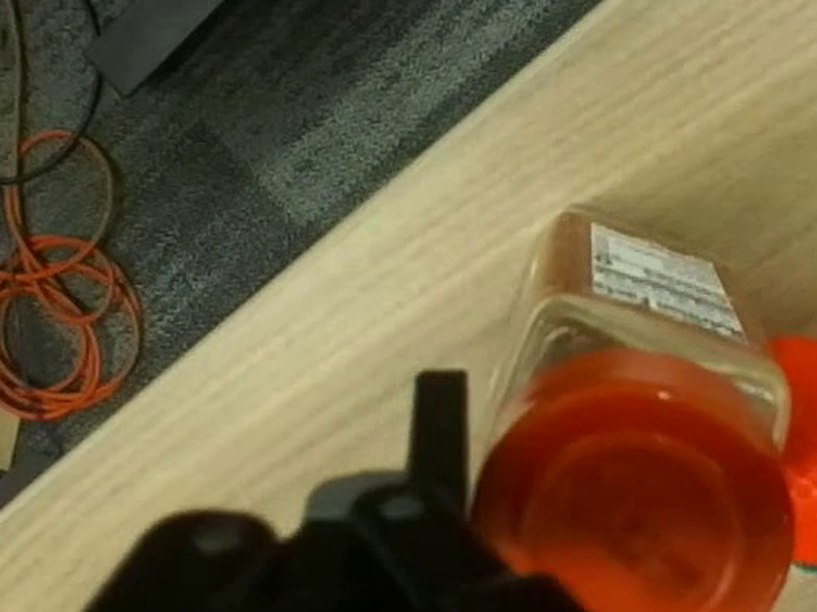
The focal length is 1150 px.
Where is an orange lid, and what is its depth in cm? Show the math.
Position in the image: (628, 500)
Opposite edges: (522, 400), (777, 593)
Span in pixels = sqrt((777 - 522)^2 + (593 - 400)^2) = 320 px
True span ≈ 4.3 cm
Depth = focal length * true span / span in pixels = 1150 * 4.3 / 320 = 15.5 cm
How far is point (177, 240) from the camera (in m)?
1.389
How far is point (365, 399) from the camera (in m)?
0.269
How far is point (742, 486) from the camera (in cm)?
15.4
